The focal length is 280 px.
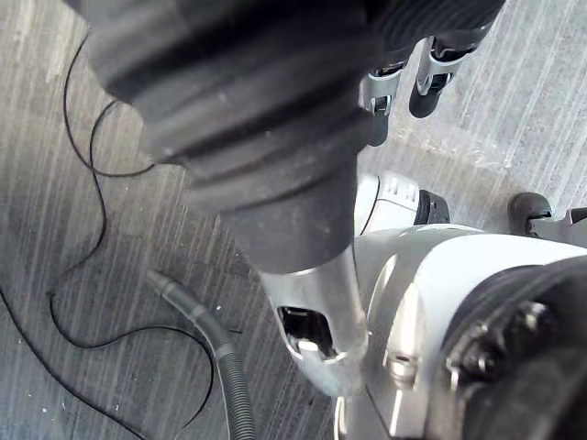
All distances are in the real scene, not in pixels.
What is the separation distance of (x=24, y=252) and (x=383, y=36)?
3.116ft

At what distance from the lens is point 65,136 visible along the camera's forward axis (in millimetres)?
663

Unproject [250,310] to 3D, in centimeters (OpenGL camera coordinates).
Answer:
(-8.9, -19.3, -66.6)

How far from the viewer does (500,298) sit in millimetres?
73

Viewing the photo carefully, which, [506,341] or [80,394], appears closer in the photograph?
[506,341]

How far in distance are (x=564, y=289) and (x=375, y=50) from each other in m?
0.069

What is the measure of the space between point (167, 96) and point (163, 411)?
2.891 feet

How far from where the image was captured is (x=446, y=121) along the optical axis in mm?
593

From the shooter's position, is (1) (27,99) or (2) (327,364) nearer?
(2) (327,364)

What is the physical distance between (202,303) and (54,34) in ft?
2.372

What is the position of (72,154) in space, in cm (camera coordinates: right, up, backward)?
(-52.0, 18.3, -66.6)

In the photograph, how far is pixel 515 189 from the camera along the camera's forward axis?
599mm

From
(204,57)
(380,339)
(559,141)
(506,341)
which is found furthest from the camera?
(559,141)

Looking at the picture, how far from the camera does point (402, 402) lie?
0.079 meters

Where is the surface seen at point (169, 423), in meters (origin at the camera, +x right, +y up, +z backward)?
(-0.309, -0.504, -0.716)

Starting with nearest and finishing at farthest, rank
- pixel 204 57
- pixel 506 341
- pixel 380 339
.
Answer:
1. pixel 204 57
2. pixel 506 341
3. pixel 380 339

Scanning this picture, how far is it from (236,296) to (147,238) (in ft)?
0.844

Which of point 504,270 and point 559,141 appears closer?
point 504,270

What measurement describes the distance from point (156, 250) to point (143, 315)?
17.2 cm

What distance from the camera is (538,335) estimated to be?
61mm

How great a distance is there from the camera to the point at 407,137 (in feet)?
1.966

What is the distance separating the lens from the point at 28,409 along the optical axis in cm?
74.4

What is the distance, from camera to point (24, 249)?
0.700 metres
